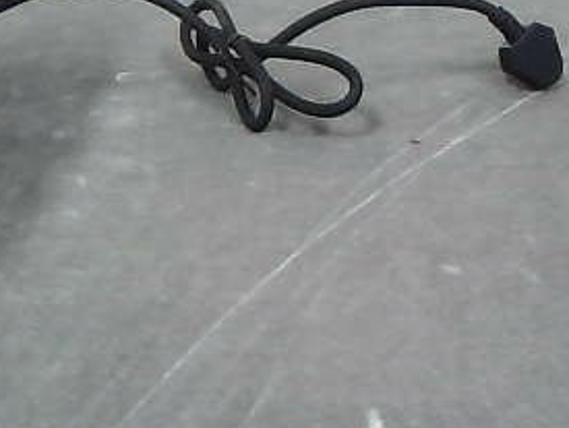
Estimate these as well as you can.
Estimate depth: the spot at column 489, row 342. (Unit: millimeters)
The camera is 334mm from the spot at column 489, row 342.
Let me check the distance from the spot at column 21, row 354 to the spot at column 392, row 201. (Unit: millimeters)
Roughly 179mm in a straight line.
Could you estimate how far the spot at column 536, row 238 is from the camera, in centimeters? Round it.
Estimated at 40cm.
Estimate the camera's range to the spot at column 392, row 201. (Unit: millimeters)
It's 431mm away.
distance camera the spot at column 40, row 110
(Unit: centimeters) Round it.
The depth is 53cm.
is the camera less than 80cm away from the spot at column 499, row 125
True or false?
True.
